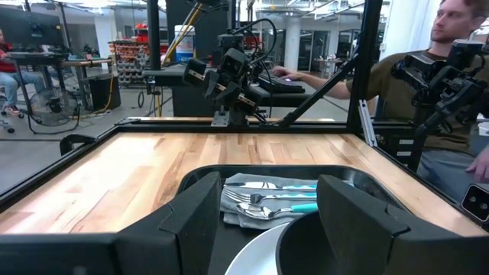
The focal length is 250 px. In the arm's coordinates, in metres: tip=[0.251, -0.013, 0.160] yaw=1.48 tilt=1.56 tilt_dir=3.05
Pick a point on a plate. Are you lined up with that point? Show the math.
Plate: pixel (254, 262)
Where the gripper would land if lowered vertically: below the image
Gap right in the image ≈ 0.001 m
Gap up in the image ≈ 0.112 m
Image right, in the arm's axes = (cos(yaw), sin(yaw)) = (cos(1.48), sin(1.48)) = (0.091, 0.996)
Image up, in the arm's axes = (-sin(yaw), cos(yaw)) = (-0.996, 0.091)
Move = gap right × image right + gap up × image up = 0.001 × (0.091, 0.996) + 0.112 × (-0.996, 0.091) = (-0.111, 0.011) m
New position = tip + move = (0.251, -0.013) + (-0.111, 0.011) = (0.140, -0.002) m
Distance to move = √((-0.111)² + 0.011²) = 0.112 m
Lined up (within 0.02 m)? 0.112 ≥ 0.02, so no
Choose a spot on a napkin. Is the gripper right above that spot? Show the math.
Napkin: pixel (234, 218)
Where the gripper would land if lowered vertically: below the image
Gap right in the image ≈ -0.026 m
Gap up in the image ≈ 0.224 m
Image right, in the arm's axes = (cos(yaw), sin(yaw)) = (cos(1.48), sin(1.48)) = (0.091, 0.996)
Image up, in the arm's axes = (-sin(yaw), cos(yaw)) = (-0.996, 0.091)
Move = gap right × image right + gap up × image up = -0.026 × (0.091, 0.996) + 0.224 × (-0.996, 0.091) = (-0.225, -0.006) m
New position = tip + move = (0.251, -0.013) + (-0.225, -0.006) = (0.026, -0.019) m
Distance to move = √((-0.225)² + (-0.006)²) = 0.225 m
Lined up (within 0.02 m)? 0.225 ≥ 0.02, so no
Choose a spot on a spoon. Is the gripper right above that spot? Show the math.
Spoon: pixel (255, 211)
Where the gripper would land if lowered vertically: below the image
Gap right in the image ≈ 0.006 m
Gap up in the image ≈ 0.224 m
Image right, in the arm's axes = (cos(yaw), sin(yaw)) = (cos(1.48), sin(1.48)) = (0.091, 0.996)
Image up, in the arm's axes = (-sin(yaw), cos(yaw)) = (-0.996, 0.091)
Move = gap right × image right + gap up × image up = 0.006 × (0.091, 0.996) + 0.224 × (-0.996, 0.091) = (-0.223, 0.026) m
New position = tip + move = (0.251, -0.013) + (-0.223, 0.026) = (0.028, 0.013) m
Distance to move = √((-0.223)² + 0.026²) = 0.225 m
Lined up (within 0.02 m)? 0.225 ≥ 0.02, so no
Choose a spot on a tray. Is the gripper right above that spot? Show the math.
Tray: pixel (233, 236)
Where the gripper would land if lowered vertically: below the image
Gap right in the image ≈ -0.027 m
Gap up in the image ≈ 0.193 m
Image right, in the arm's axes = (cos(yaw), sin(yaw)) = (cos(1.48), sin(1.48)) = (0.091, 0.996)
Image up, in the arm's axes = (-sin(yaw), cos(yaw)) = (-0.996, 0.091)
Move = gap right × image right + gap up × image up = -0.027 × (0.091, 0.996) + 0.193 × (-0.996, 0.091) = (-0.195, -0.009) m
New position = tip + move = (0.251, -0.013) + (-0.195, -0.009) = (0.056, -0.022) m
Distance to move = √((-0.195)² + (-0.009)²) = 0.195 m
Lined up (within 0.02 m)? 0.195 ≥ 0.02, so no
